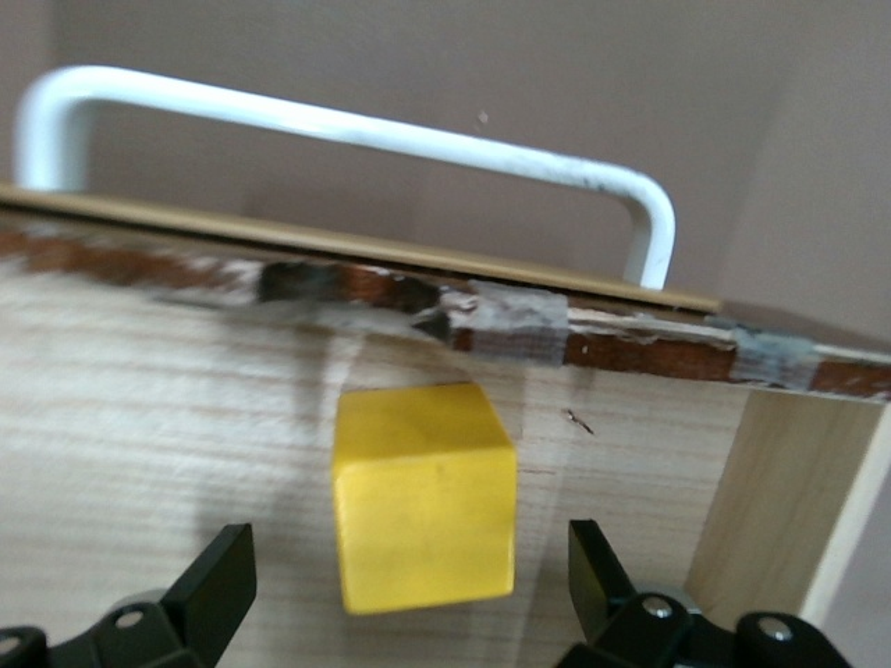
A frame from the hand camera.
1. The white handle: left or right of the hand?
left
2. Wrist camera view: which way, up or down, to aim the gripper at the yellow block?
up
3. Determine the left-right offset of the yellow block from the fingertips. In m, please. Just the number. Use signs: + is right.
+0.005
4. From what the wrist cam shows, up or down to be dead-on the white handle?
up
